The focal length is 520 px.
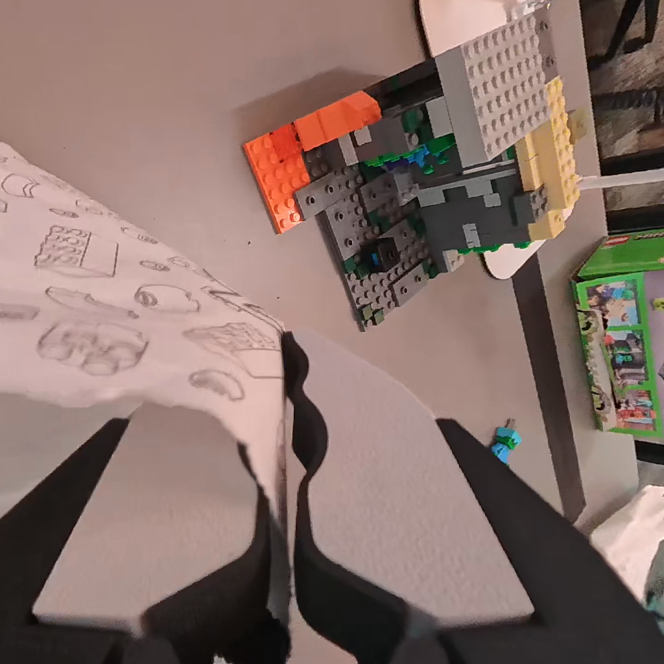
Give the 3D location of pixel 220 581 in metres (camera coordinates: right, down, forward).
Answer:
(-0.015, 0.033, 0.064)

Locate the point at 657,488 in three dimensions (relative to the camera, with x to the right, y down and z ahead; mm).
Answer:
(400, 200, 680)

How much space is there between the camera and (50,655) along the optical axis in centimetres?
5.4

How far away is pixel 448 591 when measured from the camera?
6.6 cm

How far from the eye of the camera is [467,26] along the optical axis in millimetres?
391

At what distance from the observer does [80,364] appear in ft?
0.262

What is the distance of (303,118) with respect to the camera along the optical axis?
0.928ft

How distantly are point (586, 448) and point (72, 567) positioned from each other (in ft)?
1.999

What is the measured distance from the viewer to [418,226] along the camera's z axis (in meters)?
0.359

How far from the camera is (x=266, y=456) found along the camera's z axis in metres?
0.089

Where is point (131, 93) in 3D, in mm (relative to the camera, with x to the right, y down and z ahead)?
(-89, -103, 229)

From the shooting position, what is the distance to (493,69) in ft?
0.805

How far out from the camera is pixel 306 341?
4.72 inches

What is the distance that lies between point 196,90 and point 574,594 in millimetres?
254
